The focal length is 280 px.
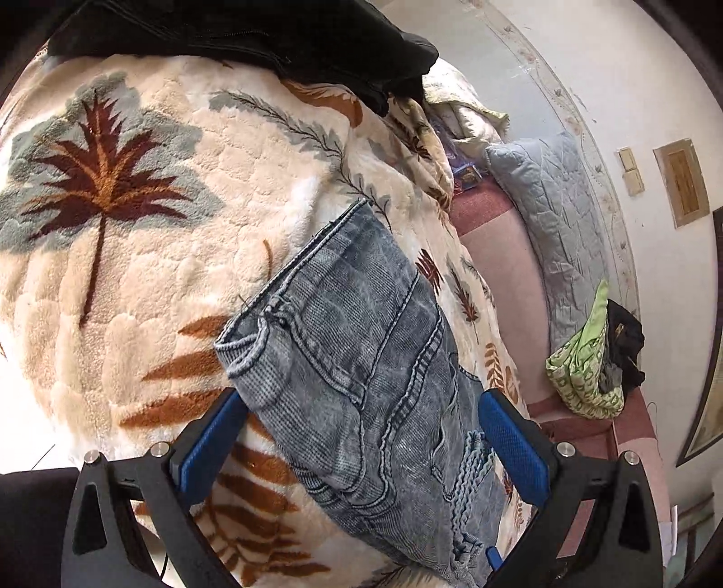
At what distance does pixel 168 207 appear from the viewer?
102mm

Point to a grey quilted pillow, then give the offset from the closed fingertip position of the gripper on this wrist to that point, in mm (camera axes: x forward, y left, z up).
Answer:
[556,217], offset (416, -499, 273)

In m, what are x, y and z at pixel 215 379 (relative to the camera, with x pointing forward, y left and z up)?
(0.104, 0.061, -0.029)

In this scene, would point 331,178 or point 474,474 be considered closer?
point 331,178

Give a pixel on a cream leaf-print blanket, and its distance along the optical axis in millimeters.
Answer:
(135, 253), 87 millimeters

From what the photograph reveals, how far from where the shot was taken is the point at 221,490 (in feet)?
0.297

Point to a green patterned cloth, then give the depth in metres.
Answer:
(583, 367), 0.579 metres

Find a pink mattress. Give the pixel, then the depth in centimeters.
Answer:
(510,281), 65.8 centimeters

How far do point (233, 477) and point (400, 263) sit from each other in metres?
0.163

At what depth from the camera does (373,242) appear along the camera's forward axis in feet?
0.584

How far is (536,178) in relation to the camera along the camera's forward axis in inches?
20.68

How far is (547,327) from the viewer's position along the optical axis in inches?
26.55

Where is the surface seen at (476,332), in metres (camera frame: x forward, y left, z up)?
(0.460, -0.205, -0.037)

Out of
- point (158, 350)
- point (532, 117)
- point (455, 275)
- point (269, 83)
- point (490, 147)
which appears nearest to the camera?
point (158, 350)

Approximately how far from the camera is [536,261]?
24.99 inches

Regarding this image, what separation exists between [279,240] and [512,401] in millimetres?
644

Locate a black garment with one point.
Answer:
[253, 32]

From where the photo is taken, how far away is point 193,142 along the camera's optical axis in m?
0.117

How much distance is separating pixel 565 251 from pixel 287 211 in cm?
71.5

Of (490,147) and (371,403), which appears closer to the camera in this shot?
(371,403)

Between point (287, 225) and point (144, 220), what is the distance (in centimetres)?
8.5

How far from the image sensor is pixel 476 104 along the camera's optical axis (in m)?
0.514
